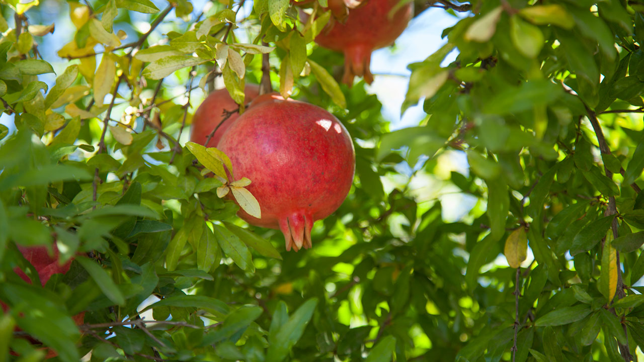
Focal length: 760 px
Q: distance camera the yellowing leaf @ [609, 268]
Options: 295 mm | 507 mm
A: 507 mm
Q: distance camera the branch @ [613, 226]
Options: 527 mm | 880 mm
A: 527 mm
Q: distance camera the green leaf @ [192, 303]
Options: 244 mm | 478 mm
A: 478 mm
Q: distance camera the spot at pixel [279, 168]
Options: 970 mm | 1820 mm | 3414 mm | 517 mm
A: 517 mm
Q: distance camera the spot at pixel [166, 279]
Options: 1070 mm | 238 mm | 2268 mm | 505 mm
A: 505 mm
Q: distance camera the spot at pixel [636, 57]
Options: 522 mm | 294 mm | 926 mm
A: 522 mm
